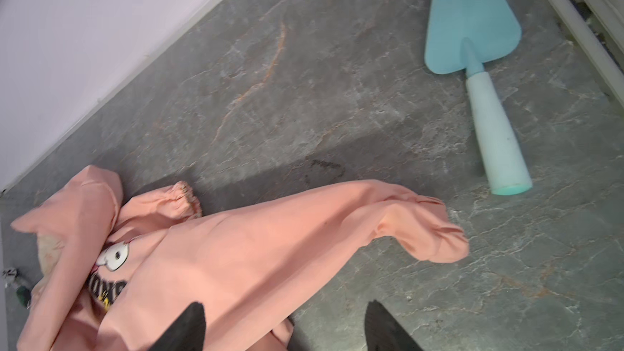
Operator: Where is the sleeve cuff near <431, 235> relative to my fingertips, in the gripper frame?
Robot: right by 10.6 cm, then down by 2.3 cm, then forward by 7.3 cm
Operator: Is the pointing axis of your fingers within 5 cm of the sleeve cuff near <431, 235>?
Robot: no
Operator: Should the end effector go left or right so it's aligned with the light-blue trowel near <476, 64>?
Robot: right
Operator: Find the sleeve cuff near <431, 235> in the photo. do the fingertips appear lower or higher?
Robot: lower
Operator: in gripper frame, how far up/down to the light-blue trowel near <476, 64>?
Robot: up by 7.5 cm
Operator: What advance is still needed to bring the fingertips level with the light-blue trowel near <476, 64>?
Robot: 17.6 cm
